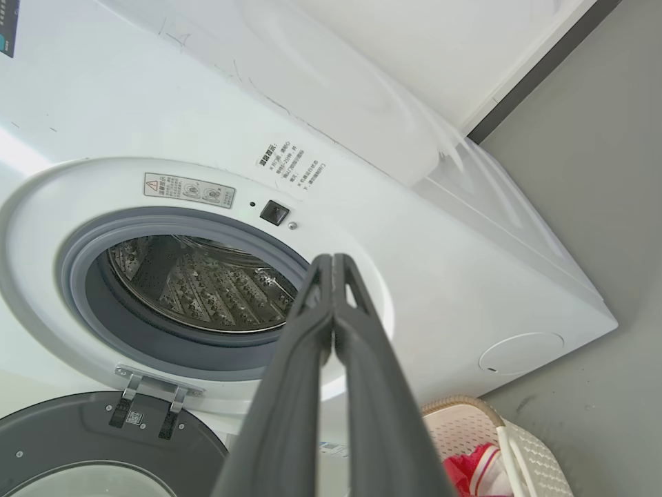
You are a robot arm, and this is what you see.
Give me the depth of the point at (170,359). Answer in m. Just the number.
0.530

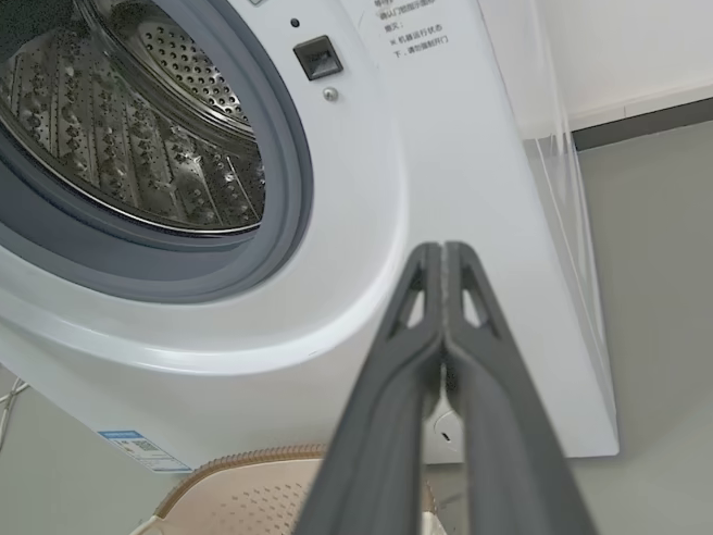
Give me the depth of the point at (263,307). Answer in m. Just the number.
0.492

